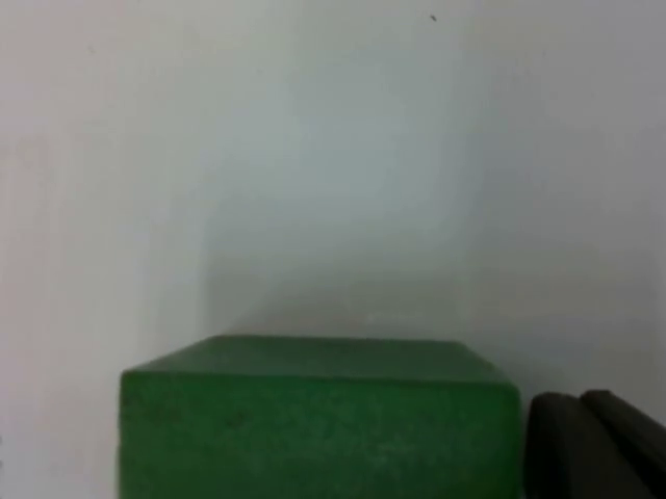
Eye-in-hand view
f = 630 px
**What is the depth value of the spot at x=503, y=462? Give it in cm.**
8.3

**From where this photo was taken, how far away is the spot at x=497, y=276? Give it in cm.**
13.5

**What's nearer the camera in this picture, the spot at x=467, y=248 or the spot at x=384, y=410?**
spot at x=384, y=410

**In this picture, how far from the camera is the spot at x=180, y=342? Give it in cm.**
13.9

